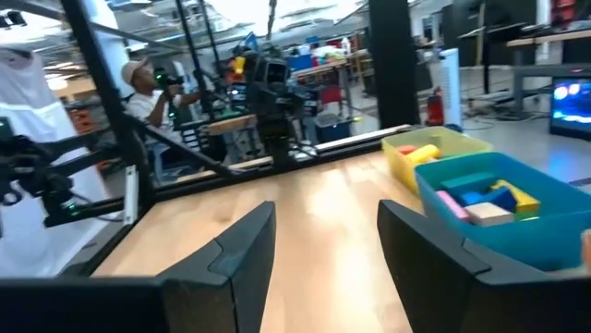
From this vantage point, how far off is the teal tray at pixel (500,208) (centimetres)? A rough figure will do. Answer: Roughly 33 cm
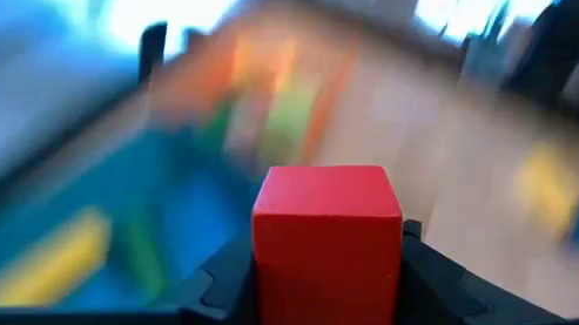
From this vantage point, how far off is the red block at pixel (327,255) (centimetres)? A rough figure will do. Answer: Roughly 8 cm
